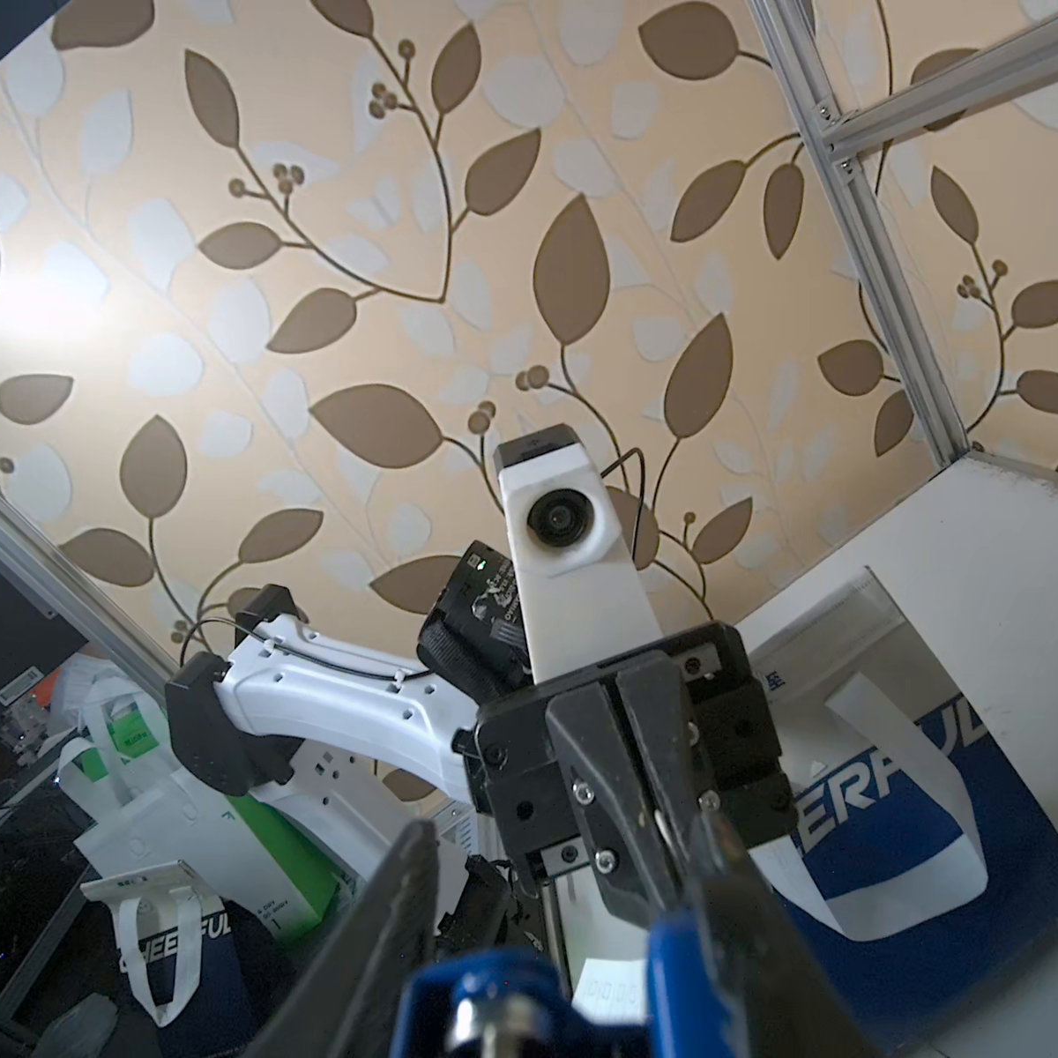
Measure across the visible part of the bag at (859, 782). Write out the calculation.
True span: about 24.6 cm
Edges: (765, 644), (991, 977)
Span in the image = sqrt((991 - 765)^2 + (977 - 644)^2) = 402 px
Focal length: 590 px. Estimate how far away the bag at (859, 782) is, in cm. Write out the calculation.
Depth = focal length * true span / span in the image = 590 * 24.6 / 402 = 36.1 cm
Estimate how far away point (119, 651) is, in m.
0.719
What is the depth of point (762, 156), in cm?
69.9
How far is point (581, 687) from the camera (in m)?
0.193
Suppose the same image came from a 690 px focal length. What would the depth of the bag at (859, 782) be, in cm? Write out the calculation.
Depth = focal length * true span / span in the image = 690 * 24.6 / 402 = 42.2 cm
